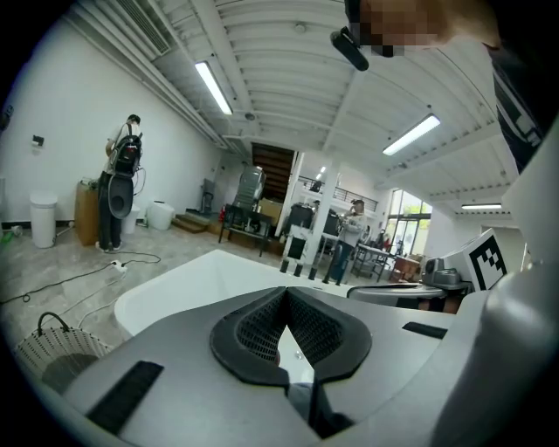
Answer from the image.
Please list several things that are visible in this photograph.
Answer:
Gripper, people, woven basket, ceiling lights, cables, white bin
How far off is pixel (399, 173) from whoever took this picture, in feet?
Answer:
8.1 feet
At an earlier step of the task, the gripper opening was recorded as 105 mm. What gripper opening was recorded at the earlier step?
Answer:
The recorded gripper opening was 105 mm.
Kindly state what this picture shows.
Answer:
The picture shows a wide-angle view from behind a robotic gripper, looking across a large indoor workspace with people and equipment in it.
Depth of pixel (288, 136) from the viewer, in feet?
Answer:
9.5 feet
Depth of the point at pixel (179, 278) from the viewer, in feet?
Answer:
1.6 feet
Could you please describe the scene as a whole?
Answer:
A gripper with dark, perforated fingers occupies the foreground, with a smooth white surface just beyond it. Behind it is a spacious room with a pale floor, white walls and a white ceiling with long lights. People are standing in the room among tables, boxes and other equipment.
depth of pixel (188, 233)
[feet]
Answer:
8.2 feet
